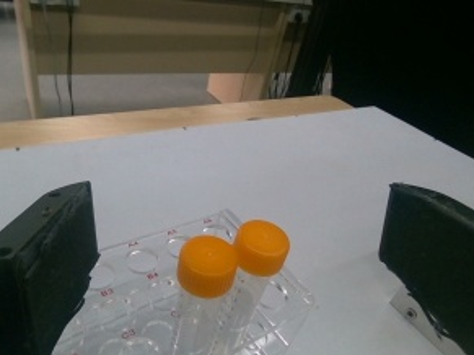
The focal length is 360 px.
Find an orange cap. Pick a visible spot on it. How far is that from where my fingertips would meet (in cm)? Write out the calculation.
Where the fingertips would meet: pixel (233, 201), depth: about 11.2 cm
Orange cap: pixel (207, 261), depth: about 12.2 cm
Ahead = object depth - fingertip depth = 12.2 - 11.2 = 1.0 cm
Right of the fingertips: about -0.8 cm
Down from the fingertips: about 2.1 cm
Distance = sqrt(ahead^2 + right^2 + down^2) = sqrt(1.0^2 + (-0.8)^2 + 2.1^2) = 2.5 cm
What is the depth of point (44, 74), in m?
1.434
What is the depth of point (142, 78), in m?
2.435
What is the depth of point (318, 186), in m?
0.403
